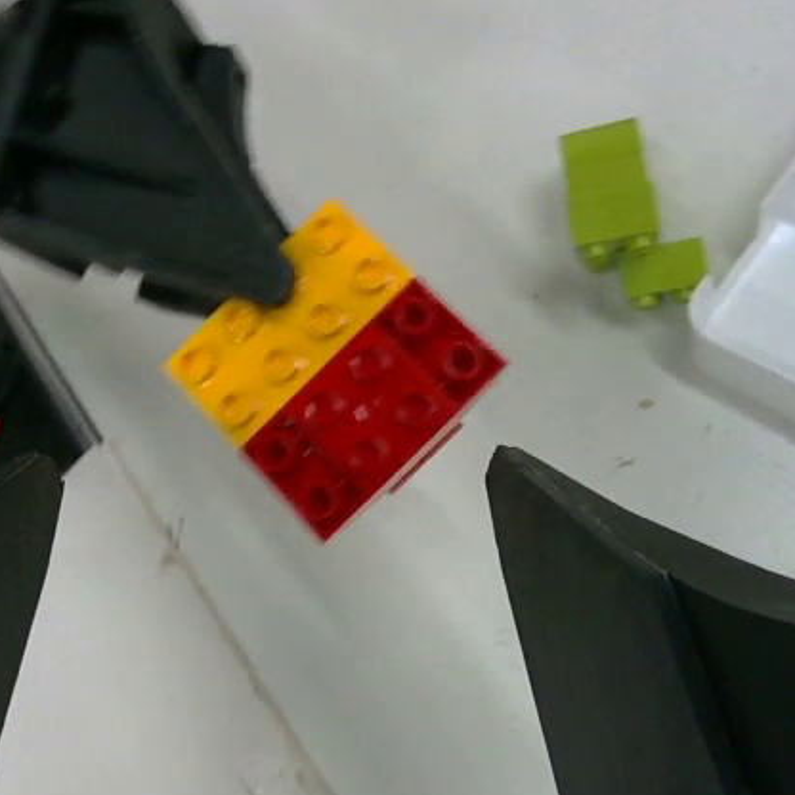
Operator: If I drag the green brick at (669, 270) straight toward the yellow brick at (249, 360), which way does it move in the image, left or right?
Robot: left
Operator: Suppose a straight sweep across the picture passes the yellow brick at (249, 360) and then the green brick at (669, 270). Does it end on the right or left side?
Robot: right
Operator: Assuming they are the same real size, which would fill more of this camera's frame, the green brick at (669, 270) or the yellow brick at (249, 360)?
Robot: the yellow brick
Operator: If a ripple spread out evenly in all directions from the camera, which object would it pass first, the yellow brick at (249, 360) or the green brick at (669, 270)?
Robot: the yellow brick
